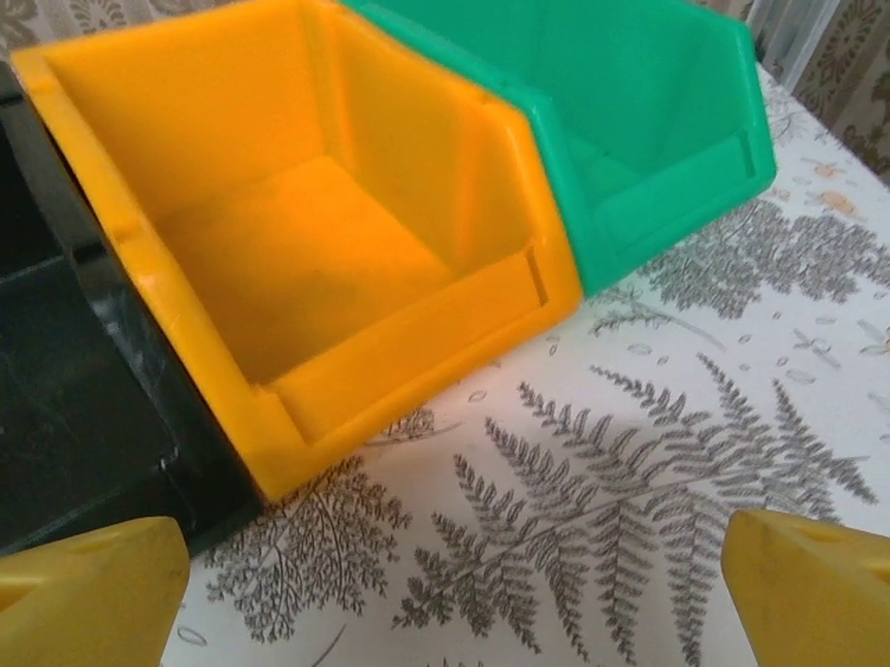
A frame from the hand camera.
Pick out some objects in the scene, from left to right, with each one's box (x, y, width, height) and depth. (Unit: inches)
black plastic bin: [0, 64, 261, 490], 7.4 in
yellow plastic bin: [13, 0, 568, 500], 9.9 in
green plastic bin: [343, 0, 433, 295], 10.3 in

